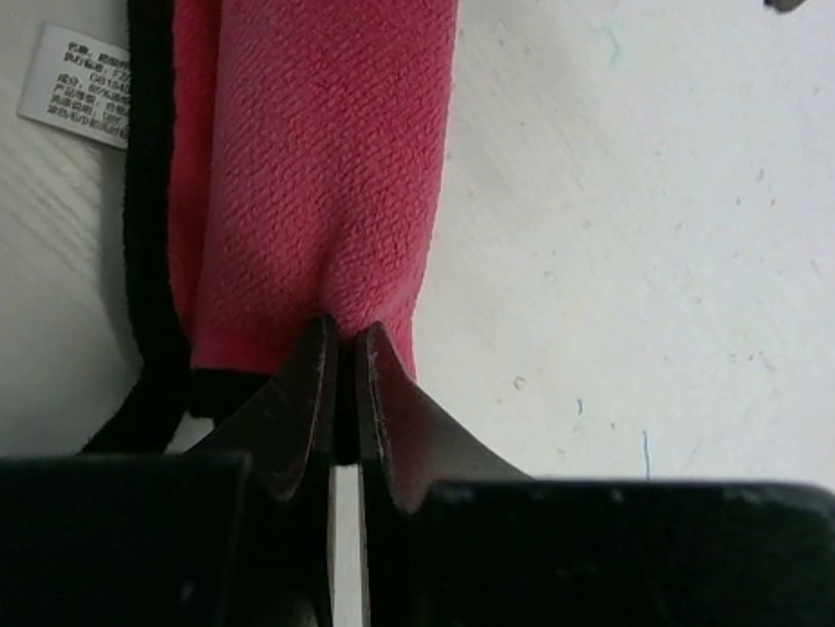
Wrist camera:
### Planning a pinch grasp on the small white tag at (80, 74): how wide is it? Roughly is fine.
about 2 centimetres

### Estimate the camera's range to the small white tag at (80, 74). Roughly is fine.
about 15 centimetres

